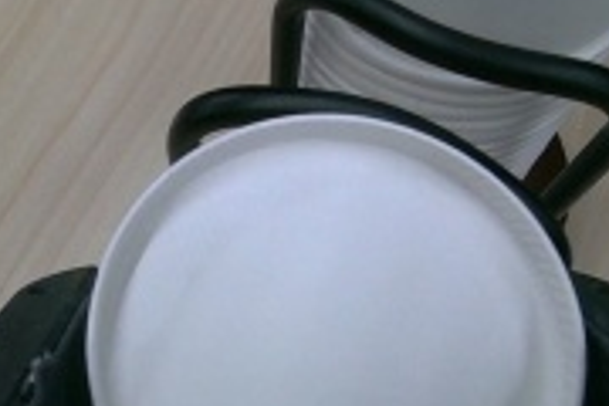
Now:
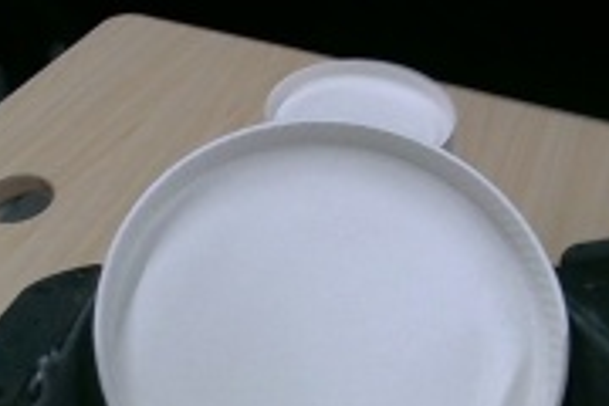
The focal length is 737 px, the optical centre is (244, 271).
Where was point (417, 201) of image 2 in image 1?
moved
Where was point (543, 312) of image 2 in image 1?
moved
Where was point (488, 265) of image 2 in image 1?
moved
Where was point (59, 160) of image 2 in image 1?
out of view
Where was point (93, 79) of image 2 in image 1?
out of view
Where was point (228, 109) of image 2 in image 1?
out of view
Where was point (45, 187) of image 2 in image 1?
out of view
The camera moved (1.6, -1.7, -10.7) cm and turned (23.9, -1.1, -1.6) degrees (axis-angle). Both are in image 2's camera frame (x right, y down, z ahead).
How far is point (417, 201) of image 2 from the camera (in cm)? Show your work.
Match in image 1: it moved, so can't triangulate
Estimated depth: about 9.3 cm
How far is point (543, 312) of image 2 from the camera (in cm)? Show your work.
Match in image 1: it moved, so can't triangulate
Estimated depth: about 8.6 cm
